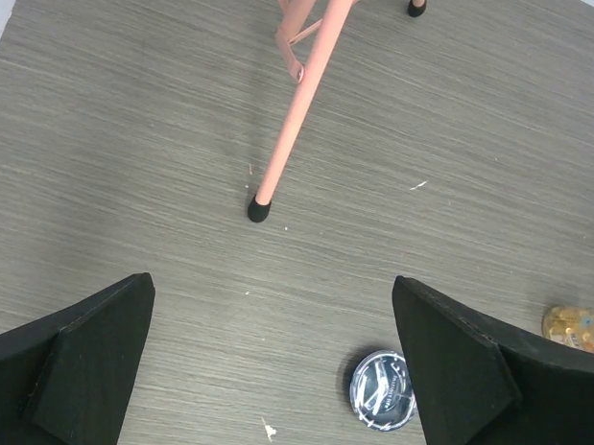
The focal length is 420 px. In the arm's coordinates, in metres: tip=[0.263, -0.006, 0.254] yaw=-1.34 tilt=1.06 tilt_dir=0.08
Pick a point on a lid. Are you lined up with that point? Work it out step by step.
Lid: pixel (382, 395)
Going straight down, the gripper lands at: (205, 295)
Gap right in the image ≈ 0.171 m
Gap up in the image ≈ -0.097 m
Image right, in the arm's axes = (cos(yaw), sin(yaw)) = (cos(-1.34), sin(-1.34)) = (0.229, -0.973)
Image up, in the arm's axes = (-sin(yaw), cos(yaw)) = (0.973, 0.229)
Move = gap right × image right + gap up × image up = 0.171 × (0.229, -0.973) + (-0.097) × (0.973, 0.229) = (-0.055, -0.189) m
Target = tip + move = (0.263, -0.006) + (-0.055, -0.189) = (0.208, -0.195) m
Distance to move = √((-0.055)² + (-0.189)²) = 0.197 m
Lined up (within 0.02 m)? 0.197 ≥ 0.02, so no
